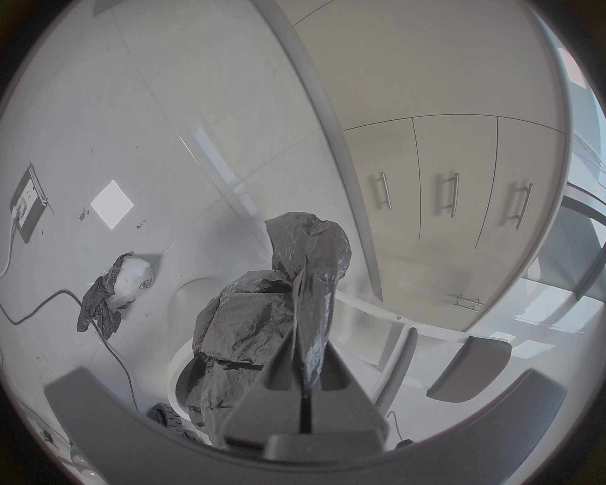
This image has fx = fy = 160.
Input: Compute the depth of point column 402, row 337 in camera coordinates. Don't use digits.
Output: Three hundred eighty-nine millimetres
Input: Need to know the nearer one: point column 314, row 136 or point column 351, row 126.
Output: Point column 351, row 126
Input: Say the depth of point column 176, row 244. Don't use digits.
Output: Three hundred eight millimetres
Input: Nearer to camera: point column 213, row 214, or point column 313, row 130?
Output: Point column 213, row 214
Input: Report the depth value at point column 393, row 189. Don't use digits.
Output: Five hundred seven millimetres
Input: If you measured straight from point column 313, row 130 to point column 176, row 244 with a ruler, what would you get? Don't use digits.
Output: Five hundred fifty-nine millimetres
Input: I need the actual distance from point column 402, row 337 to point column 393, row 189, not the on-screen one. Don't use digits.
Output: Four hundred seventy-five millimetres
